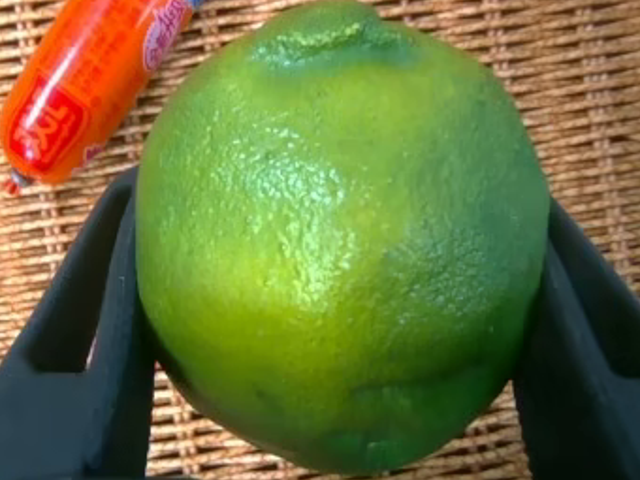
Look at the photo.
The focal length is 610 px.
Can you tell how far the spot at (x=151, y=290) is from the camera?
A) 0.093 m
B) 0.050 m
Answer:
A
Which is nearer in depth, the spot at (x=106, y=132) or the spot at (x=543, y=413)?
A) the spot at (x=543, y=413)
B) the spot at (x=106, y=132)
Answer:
A
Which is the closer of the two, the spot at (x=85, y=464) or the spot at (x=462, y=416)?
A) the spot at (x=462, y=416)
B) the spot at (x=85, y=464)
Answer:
B
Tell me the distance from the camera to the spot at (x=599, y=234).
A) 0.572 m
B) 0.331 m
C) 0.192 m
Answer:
C
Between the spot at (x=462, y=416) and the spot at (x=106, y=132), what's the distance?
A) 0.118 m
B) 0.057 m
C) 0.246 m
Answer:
A
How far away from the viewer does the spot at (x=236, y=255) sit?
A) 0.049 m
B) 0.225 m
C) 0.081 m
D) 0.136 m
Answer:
C
